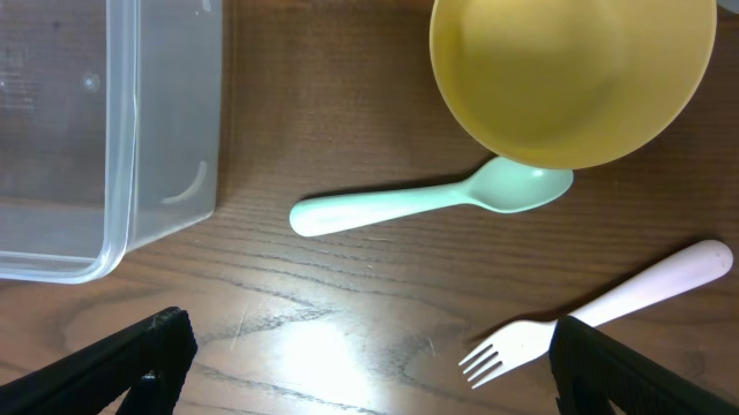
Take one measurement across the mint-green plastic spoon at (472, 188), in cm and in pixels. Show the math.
True size ≈ 16.1 cm
Opposite edges: (291, 209), (573, 177)
Apparent size = √((573 - 291)² + (209 - 177)²) = 284 px
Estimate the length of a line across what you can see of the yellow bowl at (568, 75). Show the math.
True size ≈ 10.7 cm
Opposite edges: (438, 84), (698, 84)
Apparent size = 698 - 438 = 260 px
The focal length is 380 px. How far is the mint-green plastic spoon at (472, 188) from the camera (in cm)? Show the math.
Distance = focal length × true size / apparent size = 380 × 16.1 / 284 = 21.5 cm
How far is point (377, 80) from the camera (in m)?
0.217
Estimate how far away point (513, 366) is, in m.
0.223
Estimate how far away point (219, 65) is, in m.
0.225
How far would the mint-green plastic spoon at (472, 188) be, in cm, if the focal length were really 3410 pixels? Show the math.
Distance = focal length × true size / apparent size = 3410 × 16.1 / 284 = 193.3 cm
